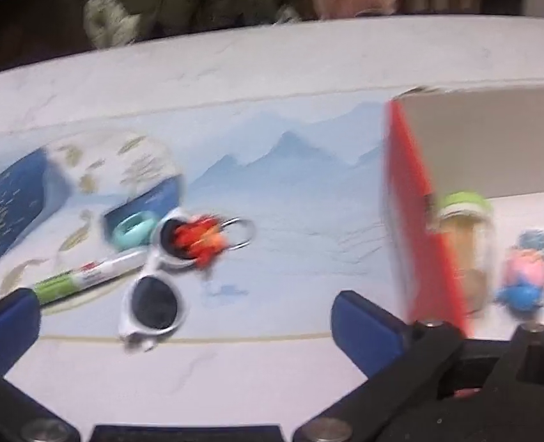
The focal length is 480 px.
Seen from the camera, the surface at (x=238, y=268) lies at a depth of 15 inches.
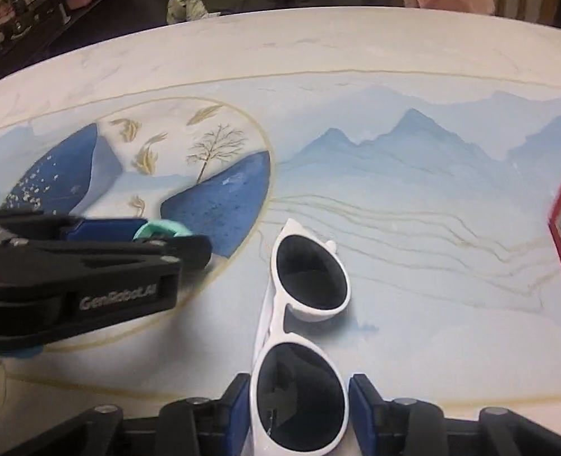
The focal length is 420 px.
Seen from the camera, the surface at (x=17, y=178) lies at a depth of 13 inches.
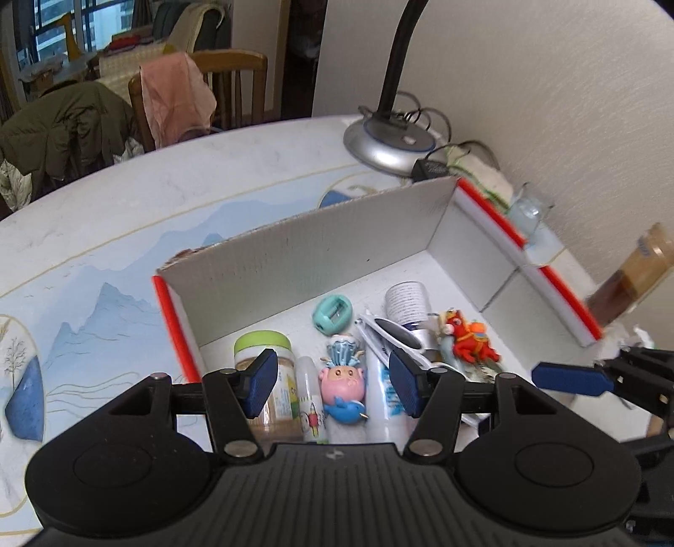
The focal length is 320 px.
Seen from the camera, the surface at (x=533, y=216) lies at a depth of 15 inches.
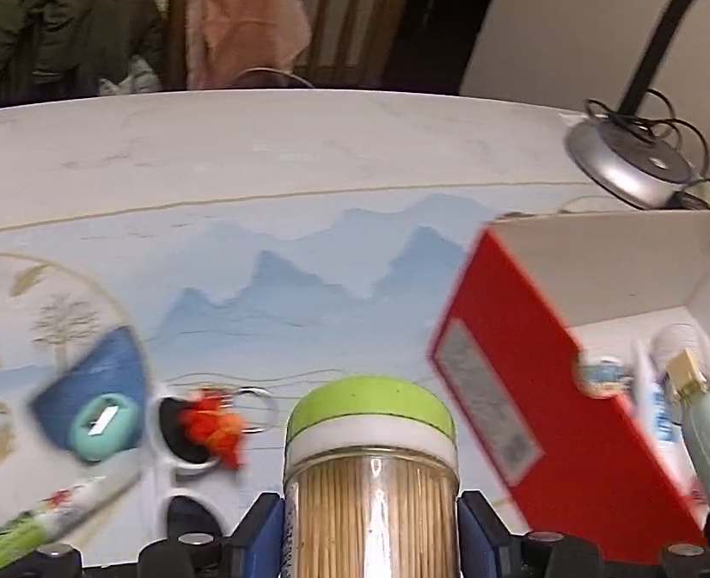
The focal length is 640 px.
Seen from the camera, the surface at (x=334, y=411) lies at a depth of 6 inches.
